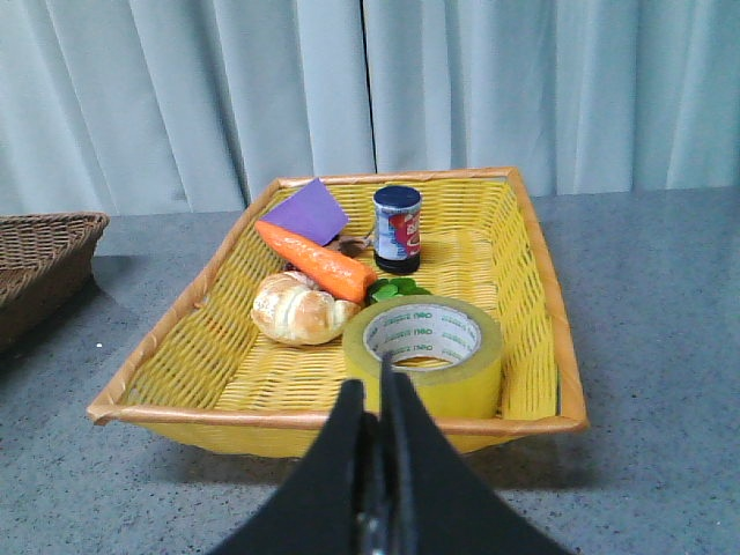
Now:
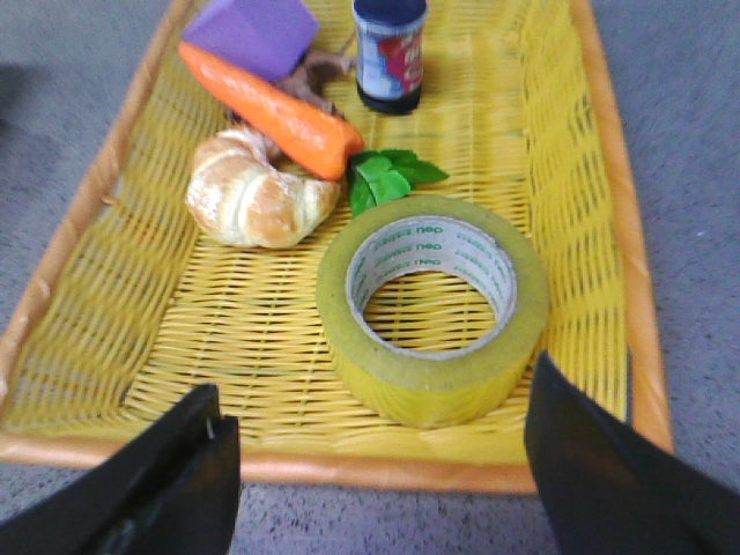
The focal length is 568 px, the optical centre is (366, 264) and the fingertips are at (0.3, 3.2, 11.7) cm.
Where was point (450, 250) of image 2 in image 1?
[438, 333]
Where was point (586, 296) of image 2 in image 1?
[533, 352]
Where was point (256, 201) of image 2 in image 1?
[301, 304]
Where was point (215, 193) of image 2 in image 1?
[274, 298]
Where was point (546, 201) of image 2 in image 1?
[508, 314]
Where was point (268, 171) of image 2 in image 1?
[311, 290]
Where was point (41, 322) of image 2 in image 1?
[149, 359]
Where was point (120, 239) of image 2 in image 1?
[202, 330]
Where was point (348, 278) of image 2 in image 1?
[365, 333]
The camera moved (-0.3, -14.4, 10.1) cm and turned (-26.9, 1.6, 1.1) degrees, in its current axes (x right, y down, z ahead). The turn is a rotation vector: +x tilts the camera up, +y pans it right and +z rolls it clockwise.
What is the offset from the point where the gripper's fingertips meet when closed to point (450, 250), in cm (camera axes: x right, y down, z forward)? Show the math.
In image 1: (438, 333)
Lens distortion: small
Without the rotation = (438, 333) rotated by (26.9, -1.6, -1.1) degrees = (424, 56)
Shift in y = 56 − 250 = -194 px
Pixels from centre = 56 − 264 = -208 px
Depth = (focal length × move down − pixels from centre × move ahead) ÷ shift = (568 × (-14.4) − (-208) × 10.1) ÷ (-194) = (-8179.2 − (-2100.8)) ÷ (-194) = -6078.4 ÷ (-194) = 31.3 cm
Right of the camera = (x − centre x) × depth ÷ focal length = (450 − 366) × 31.3 ÷ 568 = 4.6 cm
Down from the camera = (y − centre y) × depth ÷ focal length = (250 − 264) × 31.3 ÷ 568 = -0.8 cm
From the fingertips = (right, down, depth) − fingertips = (4.6, -0.8, 31.3) − (0.3, 3.2, 11.7) = (4.3, -4.0, 19.6) cm
Between the fingers? no
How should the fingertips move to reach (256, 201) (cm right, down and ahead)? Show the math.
In image 1: (301, 304)
Lens distortion: small
Without the rotation = (301, 304) rotated by (26.9, -1.6, -1.1) degrees = (277, 26)
Shift in y = 26 − 201 = -175 px
Pixels from centre = 26 − 264 = -238 px
Depth = (focal length × move down − pixels from centre × move ahead) ÷ shift = (568 × (-14.4) − (-238) × 10.1) ÷ (-175) = (-8179.2 − (-2403.8)) ÷ (-175) = -5775.4 ÷ (-175) = 33.0 cm
Right of the camera = (x − centre x) × depth ÷ focal length = (256 − 366) × 33.0 ÷ 568 = -6.4 cm
Down from the camera = (y − centre y) × depth ÷ focal length = (201 − 264) × 33.0 ÷ 568 = -3.7 cm
From the fingertips = (right, down, depth) − fingertips = (-6.4, -3.7, 33.0) − (0.3, 3.2, 11.7) = (-6.7, -6.9, 21.3) cm
Between the fingers? no
